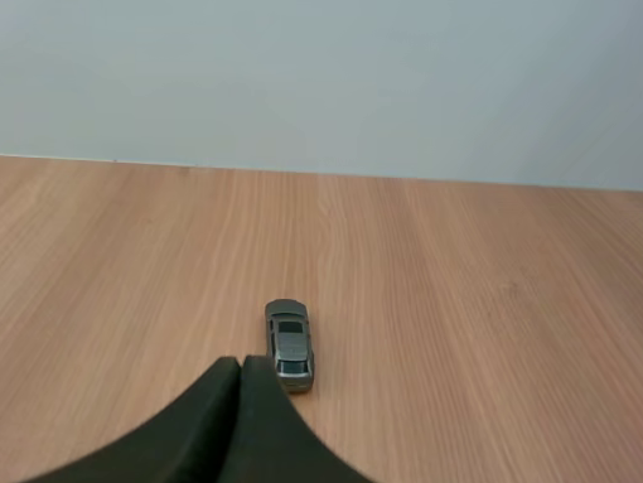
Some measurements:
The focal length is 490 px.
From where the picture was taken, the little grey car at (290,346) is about 26.9 centimeters away.
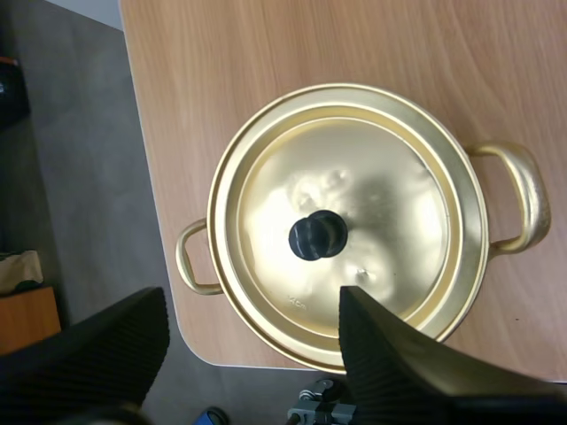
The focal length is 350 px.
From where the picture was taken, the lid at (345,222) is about 20.1 centimeters away.
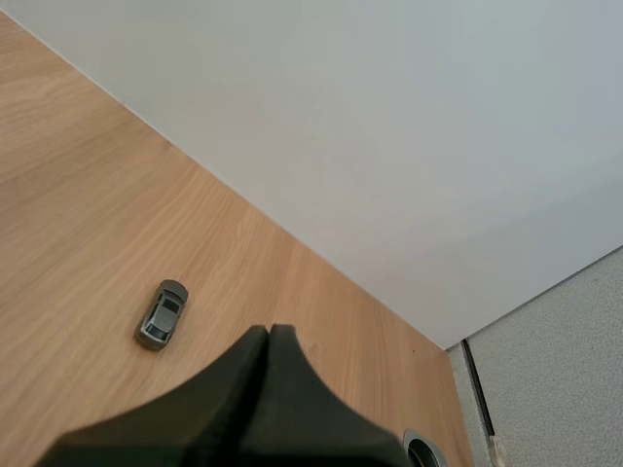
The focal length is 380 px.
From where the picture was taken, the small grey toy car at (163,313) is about 30.1 centimeters away.
